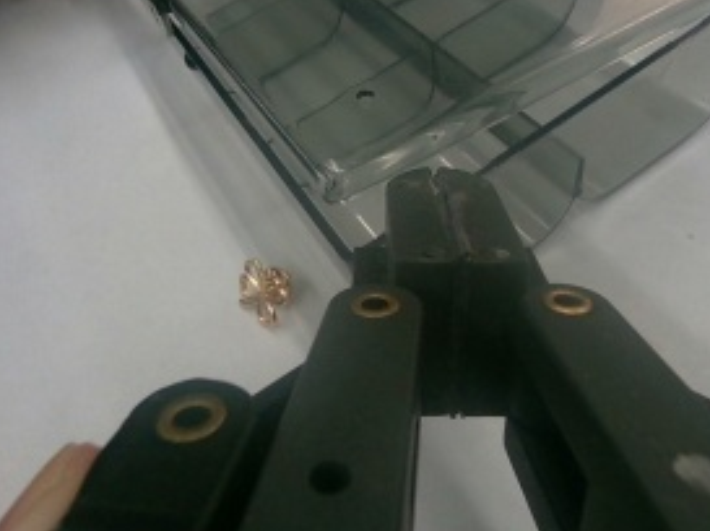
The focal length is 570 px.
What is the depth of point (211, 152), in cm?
19.6
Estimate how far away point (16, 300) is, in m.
0.174
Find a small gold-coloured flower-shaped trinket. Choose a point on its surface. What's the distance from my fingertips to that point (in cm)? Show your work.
Where the fingertips would meet: pixel (439, 254), depth ≈ 11.2 cm
Small gold-coloured flower-shaped trinket: pixel (266, 290), depth ≈ 15.2 cm
Ahead = object depth − fingertip depth = 15.2 − 11.2 = 4.0 cm
Right of the fingertips ≈ -4.3 cm
Down from the fingertips ≈ 1.2 cm
Distance = √(ahead² + right² + down²) = √(4.0² + (-4.3)² + 1.2²) = 6.0 cm
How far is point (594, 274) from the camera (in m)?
0.145
